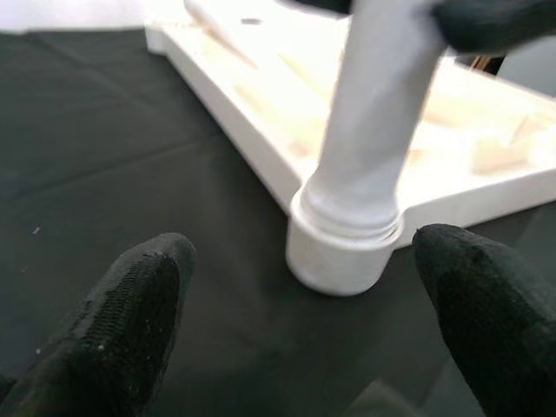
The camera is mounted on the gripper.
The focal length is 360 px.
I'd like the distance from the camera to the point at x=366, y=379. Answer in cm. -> 16.1 cm
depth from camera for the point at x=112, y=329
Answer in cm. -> 6.1 cm
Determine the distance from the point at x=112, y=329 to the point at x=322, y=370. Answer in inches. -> 4.9 in
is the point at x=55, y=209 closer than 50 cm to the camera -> yes
